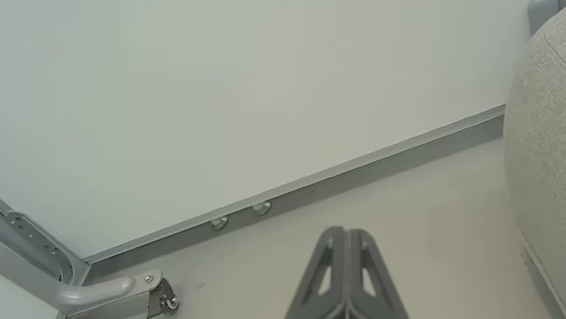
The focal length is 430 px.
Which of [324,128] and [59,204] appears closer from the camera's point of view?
[324,128]

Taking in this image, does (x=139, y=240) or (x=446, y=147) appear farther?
(x=139, y=240)

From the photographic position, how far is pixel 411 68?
64.4 cm

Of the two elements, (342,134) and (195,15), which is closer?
(195,15)

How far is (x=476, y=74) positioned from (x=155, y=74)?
488 millimetres

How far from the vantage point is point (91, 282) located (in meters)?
0.952

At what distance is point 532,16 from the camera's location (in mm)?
583

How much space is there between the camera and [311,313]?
0.247 feet

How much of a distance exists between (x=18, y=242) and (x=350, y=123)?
0.646m

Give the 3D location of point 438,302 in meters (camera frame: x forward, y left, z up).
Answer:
(0.541, -0.212, -0.195)

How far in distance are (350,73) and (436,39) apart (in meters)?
0.134

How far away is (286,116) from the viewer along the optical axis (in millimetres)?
701

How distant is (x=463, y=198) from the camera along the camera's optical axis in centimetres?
65.6

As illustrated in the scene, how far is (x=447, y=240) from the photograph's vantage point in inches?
23.99

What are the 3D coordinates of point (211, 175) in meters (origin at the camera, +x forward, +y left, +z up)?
(0.776, 0.124, -0.030)

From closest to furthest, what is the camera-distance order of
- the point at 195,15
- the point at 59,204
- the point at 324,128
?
1. the point at 195,15
2. the point at 324,128
3. the point at 59,204

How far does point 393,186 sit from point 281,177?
20.4cm

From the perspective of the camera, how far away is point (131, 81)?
677mm

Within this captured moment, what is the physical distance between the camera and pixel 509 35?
1.996 ft

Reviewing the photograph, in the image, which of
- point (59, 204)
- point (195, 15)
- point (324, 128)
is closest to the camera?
point (195, 15)

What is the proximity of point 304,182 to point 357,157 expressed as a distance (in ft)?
0.358

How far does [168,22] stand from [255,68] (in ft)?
0.436

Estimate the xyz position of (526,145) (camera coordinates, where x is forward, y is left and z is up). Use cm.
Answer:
(33.6, -20.5, 1.3)
